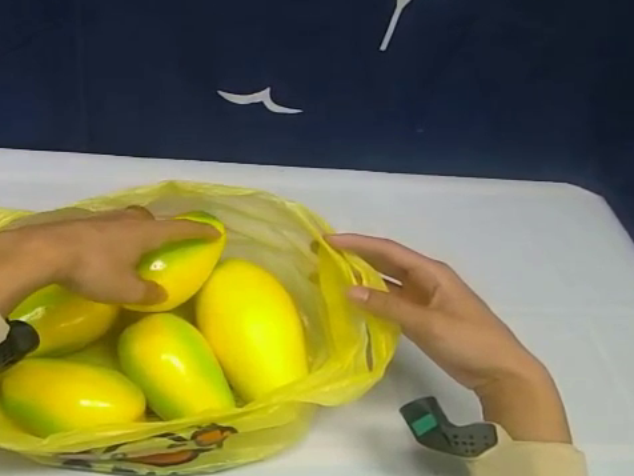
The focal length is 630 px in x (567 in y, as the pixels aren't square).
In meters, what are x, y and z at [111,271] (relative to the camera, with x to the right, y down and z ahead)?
(-0.124, 0.023, 0.371)

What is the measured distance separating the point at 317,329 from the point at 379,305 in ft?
0.295

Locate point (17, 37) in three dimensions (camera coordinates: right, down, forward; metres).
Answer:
(-0.258, -0.196, 0.508)

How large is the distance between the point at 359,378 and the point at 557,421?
124 mm

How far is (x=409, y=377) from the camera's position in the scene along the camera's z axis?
1.916 feet

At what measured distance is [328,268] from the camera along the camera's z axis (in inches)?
19.63

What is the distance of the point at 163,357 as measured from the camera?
463mm

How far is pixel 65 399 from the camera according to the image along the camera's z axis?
0.426 m

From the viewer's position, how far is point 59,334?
18.53 inches

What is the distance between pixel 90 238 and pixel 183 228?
0.282 ft

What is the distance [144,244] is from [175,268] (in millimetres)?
76

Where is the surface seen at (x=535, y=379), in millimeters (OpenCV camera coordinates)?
(137, 102, 464)

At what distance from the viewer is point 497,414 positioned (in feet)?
1.525

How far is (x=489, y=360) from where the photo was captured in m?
0.461

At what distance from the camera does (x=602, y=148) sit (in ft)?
2.504

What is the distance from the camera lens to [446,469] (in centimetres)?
54.1
